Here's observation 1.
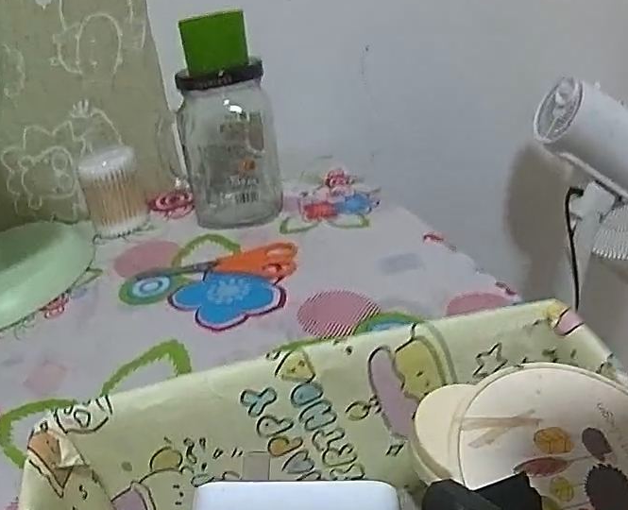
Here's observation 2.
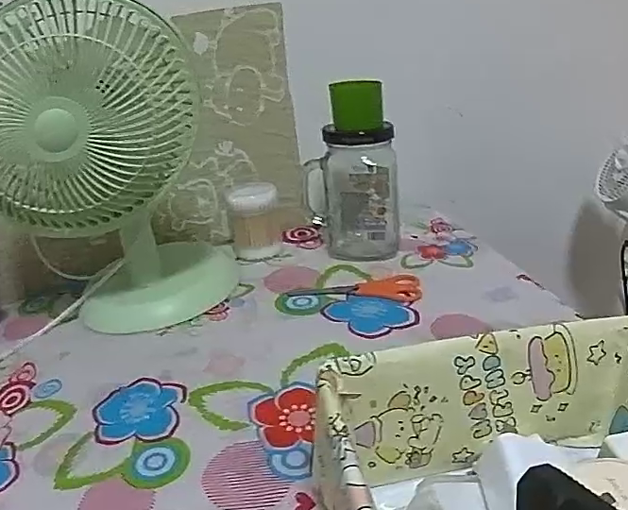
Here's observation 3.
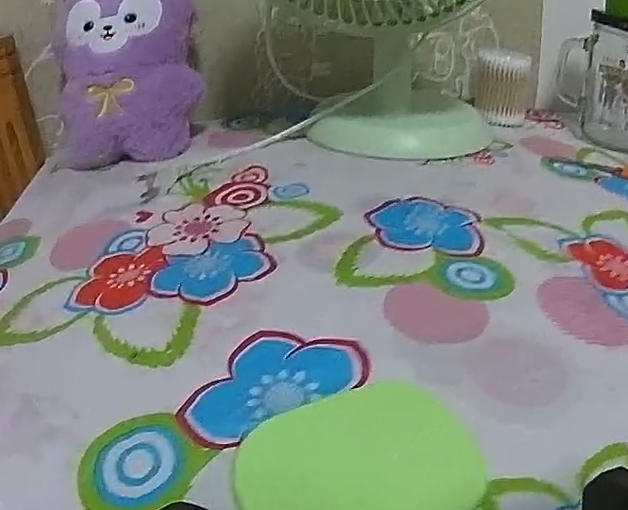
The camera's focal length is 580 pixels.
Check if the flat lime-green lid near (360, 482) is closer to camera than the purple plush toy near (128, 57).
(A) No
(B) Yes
(B)
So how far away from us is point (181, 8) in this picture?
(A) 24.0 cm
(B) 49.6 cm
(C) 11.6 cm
(B)
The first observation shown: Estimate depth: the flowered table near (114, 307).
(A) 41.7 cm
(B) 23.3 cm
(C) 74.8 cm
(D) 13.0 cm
(A)
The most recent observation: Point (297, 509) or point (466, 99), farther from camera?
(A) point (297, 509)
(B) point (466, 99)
(B)
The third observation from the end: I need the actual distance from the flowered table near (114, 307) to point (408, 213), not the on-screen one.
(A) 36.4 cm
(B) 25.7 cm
(B)
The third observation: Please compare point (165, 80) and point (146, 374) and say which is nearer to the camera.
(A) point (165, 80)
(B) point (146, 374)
(B)
